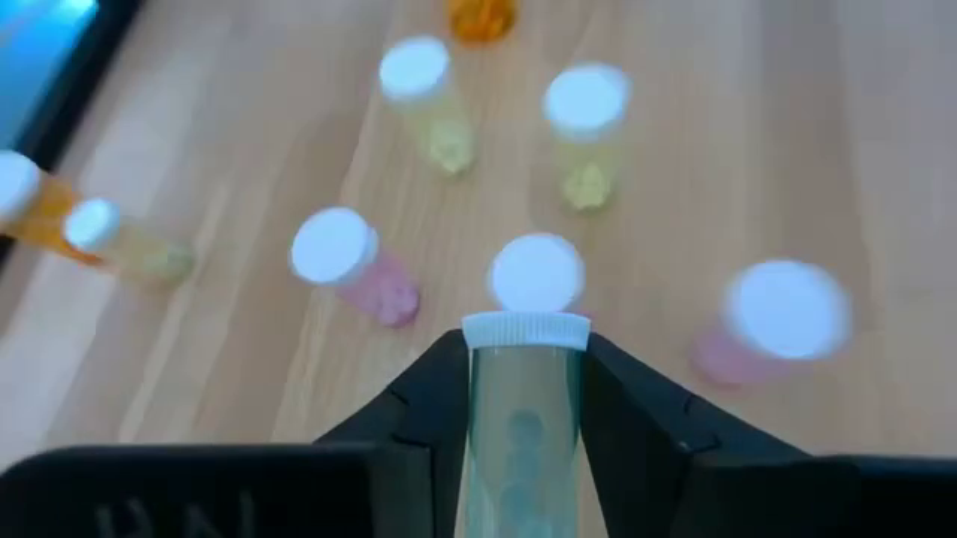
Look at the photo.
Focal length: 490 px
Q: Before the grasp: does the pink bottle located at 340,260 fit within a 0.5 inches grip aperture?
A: no
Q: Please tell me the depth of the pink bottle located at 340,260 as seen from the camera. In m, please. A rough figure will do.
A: Seen from the camera, the pink bottle located at 340,260 lies at a depth of 0.15 metres.
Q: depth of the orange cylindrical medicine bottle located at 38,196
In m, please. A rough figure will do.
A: The orange cylindrical medicine bottle located at 38,196 has a depth from the camera of 0.27 metres.
